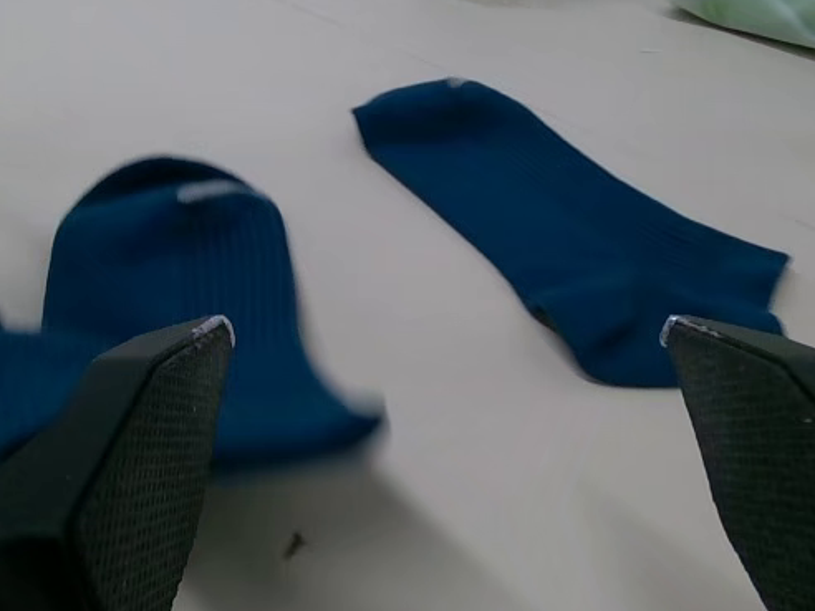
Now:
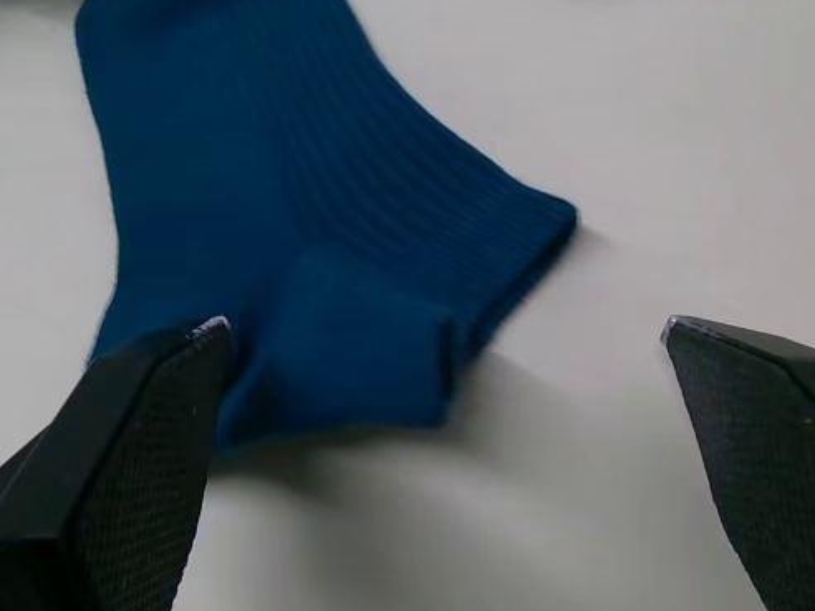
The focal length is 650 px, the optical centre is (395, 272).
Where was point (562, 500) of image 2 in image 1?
out of view
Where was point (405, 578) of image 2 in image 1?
out of view
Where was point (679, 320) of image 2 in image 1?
on the gripper
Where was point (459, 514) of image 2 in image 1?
out of view
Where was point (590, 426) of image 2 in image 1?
out of view
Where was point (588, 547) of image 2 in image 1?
out of view
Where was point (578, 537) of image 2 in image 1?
out of view
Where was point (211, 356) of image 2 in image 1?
on the gripper
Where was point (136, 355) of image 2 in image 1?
on the gripper
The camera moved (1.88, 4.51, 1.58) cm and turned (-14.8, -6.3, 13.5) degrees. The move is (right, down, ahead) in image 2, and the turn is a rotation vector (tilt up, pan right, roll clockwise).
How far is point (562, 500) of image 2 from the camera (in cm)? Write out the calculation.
Match in image 1: out of view, so can't triangulate
Depth by eye ≈ 10.3 cm
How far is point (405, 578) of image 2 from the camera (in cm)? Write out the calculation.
Match in image 1: out of view, so can't triangulate
Depth by eye ≈ 10.1 cm
